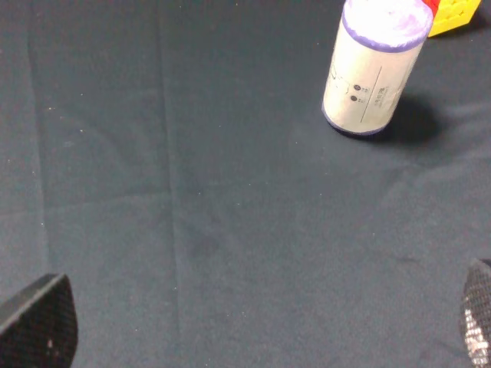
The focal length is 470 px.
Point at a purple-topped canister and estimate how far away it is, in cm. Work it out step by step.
Position in the image: (382, 34)
Endpoints: (333, 54), (410, 72)
Apparent size = √((410 - 333)² + (72 - 54)²) = 79 px
Actual size ≈ 6.1 cm
Distance = focal length · actual size / apparent size = 470 · 6.1 / 79 = 36.3 cm
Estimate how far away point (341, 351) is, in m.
0.334
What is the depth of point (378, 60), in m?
0.346
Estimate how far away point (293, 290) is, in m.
0.356
